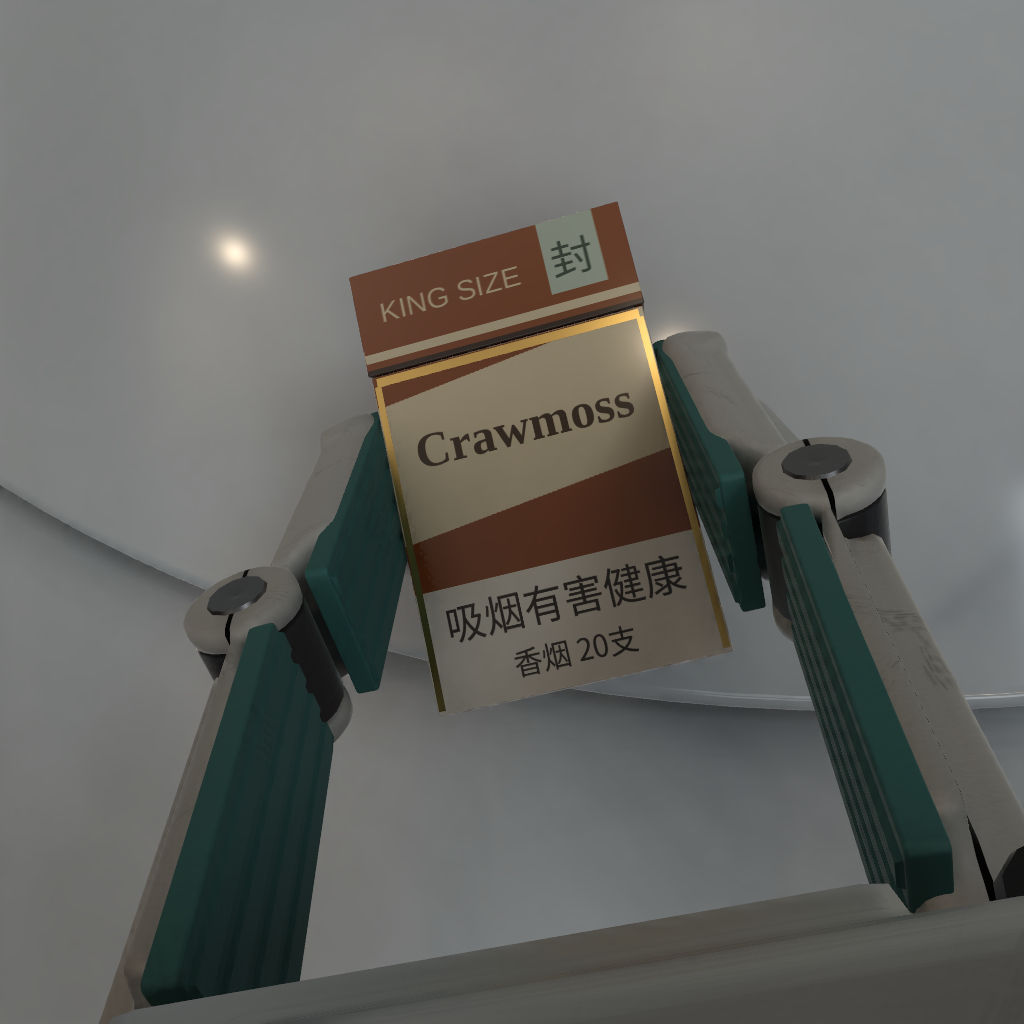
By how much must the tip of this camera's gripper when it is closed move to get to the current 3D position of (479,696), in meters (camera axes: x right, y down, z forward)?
(-0.010, 0.041, -0.004)

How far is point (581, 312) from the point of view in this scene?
0.582ft

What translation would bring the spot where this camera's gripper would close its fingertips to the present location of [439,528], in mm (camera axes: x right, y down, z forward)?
(-17, 11, 2)

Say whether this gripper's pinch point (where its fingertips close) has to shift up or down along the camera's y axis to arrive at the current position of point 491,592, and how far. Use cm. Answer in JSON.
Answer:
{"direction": "down", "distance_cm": 2.2}

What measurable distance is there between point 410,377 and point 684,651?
0.240 ft

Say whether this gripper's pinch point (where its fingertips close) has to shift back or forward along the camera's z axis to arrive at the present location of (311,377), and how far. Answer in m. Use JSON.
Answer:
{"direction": "forward", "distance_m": 0.094}

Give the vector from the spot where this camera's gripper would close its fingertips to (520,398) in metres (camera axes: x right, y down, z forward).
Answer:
(-0.002, -0.014, 0.004)

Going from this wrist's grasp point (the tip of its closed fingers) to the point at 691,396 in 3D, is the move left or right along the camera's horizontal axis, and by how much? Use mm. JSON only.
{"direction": "right", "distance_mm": 26}

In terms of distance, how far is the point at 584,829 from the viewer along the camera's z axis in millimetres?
254

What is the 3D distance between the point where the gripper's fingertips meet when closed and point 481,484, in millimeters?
10

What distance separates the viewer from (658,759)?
254mm

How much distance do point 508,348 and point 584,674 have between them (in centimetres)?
6.3

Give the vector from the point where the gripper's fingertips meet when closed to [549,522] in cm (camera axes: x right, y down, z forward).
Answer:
(0.3, 0.9, -0.1)

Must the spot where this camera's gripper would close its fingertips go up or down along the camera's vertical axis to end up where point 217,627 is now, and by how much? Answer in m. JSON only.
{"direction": "down", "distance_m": 0.023}

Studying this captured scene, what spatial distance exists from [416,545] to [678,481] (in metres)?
0.050

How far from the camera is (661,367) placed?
172mm

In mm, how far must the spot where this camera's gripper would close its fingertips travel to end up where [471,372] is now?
23

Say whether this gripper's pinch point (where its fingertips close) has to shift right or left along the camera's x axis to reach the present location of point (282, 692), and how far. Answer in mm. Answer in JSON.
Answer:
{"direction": "left", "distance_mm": 34}

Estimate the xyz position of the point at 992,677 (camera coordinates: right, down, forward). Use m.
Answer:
(0.115, 0.040, 0.224)

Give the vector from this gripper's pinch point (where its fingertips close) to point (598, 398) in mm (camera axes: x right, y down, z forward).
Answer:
(12, -14, 2)
